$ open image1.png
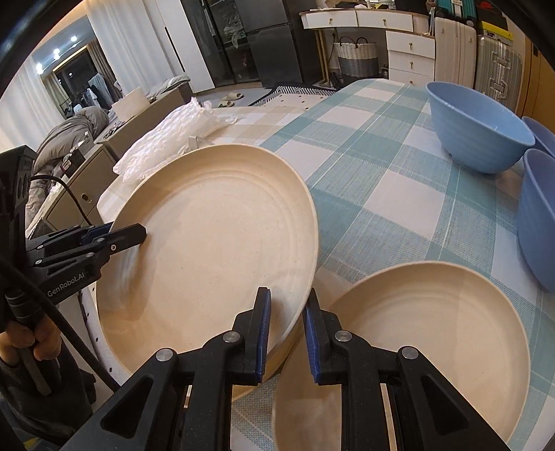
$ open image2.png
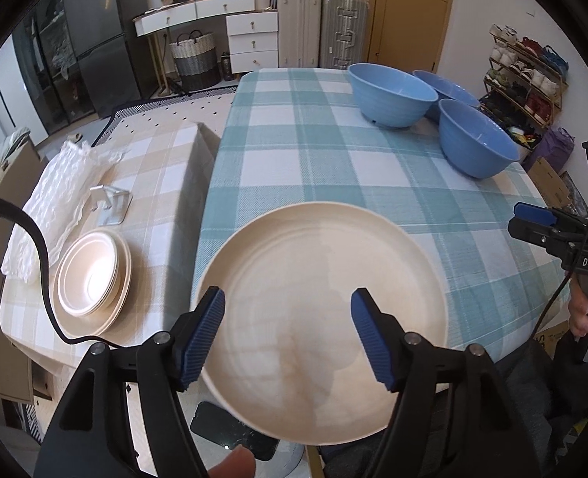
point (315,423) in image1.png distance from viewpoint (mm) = 112
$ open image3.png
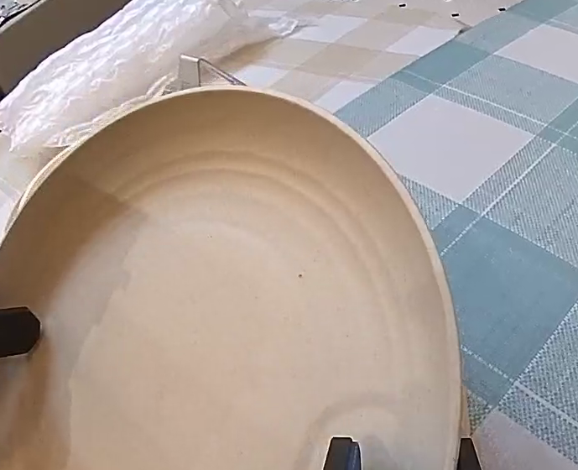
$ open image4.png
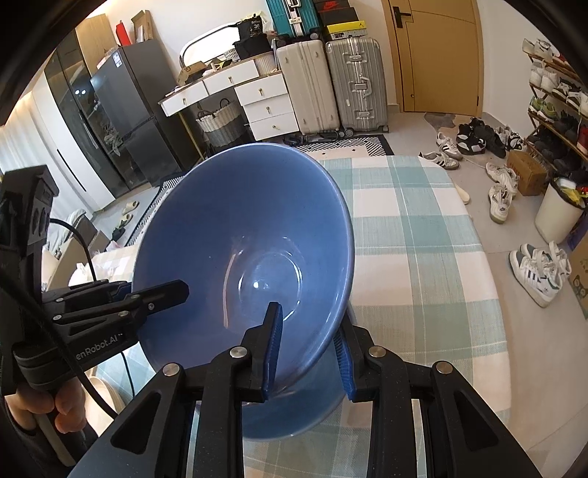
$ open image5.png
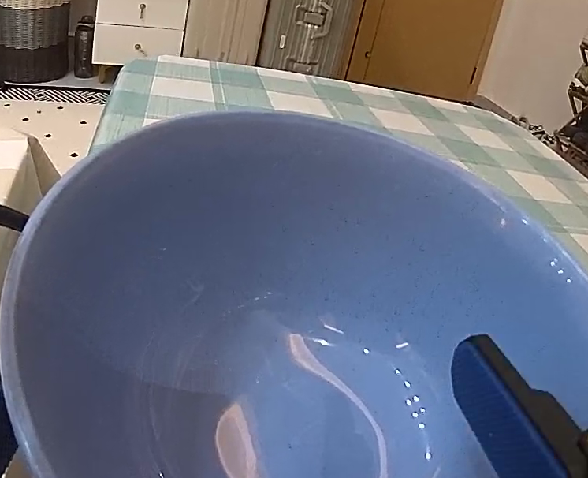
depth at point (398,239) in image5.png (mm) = 186
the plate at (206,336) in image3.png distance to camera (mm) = 176
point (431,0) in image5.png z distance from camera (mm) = 2811
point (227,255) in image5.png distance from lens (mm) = 173
